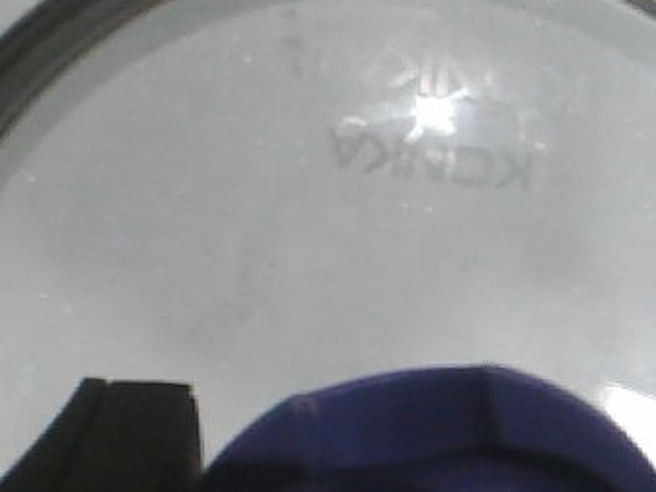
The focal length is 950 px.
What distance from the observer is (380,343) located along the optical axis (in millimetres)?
169

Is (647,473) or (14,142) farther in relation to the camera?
(14,142)

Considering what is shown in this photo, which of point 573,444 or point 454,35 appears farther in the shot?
point 454,35

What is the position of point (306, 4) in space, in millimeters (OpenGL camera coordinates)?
(-3, 39, -157)

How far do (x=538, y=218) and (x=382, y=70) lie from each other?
0.037m

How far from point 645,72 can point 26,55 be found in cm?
10.2

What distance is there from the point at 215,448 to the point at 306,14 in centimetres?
7.7

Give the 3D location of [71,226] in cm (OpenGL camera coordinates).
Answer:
(-4.3, 0.3, -16.7)

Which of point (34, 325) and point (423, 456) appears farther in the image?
point (34, 325)

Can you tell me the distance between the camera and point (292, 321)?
0.169m

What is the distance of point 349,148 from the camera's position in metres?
0.162

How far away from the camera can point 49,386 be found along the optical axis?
0.566 feet

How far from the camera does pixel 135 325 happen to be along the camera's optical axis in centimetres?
17.0

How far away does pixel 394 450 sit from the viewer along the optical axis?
0.106 m

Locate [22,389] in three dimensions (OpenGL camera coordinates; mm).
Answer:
(-52, -25, -173)

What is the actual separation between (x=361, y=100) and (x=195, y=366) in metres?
0.055

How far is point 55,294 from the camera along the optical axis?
6.67 inches

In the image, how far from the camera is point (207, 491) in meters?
0.102

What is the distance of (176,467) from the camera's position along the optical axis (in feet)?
0.328

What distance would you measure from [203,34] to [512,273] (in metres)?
0.066

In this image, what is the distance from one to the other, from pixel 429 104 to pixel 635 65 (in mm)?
35
